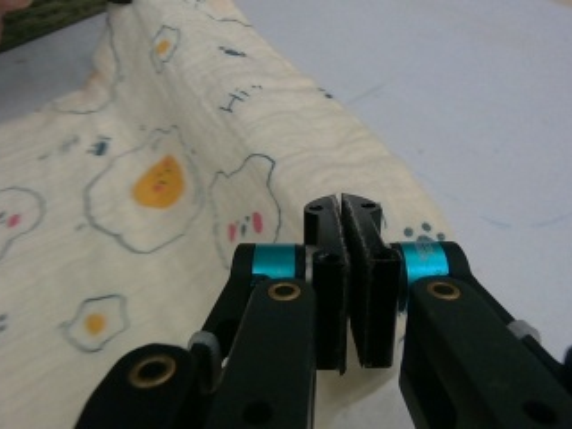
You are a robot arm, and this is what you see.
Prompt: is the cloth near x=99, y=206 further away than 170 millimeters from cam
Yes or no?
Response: yes

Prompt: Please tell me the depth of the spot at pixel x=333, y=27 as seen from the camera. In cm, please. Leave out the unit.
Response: 30.8

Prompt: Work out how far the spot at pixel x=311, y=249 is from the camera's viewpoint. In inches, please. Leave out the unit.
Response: 3.5

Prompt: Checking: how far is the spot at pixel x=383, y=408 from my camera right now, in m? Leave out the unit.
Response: 0.136

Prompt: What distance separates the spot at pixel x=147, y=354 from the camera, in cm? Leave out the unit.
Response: 5.8

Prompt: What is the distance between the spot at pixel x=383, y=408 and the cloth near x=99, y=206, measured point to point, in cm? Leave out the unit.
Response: 18.2

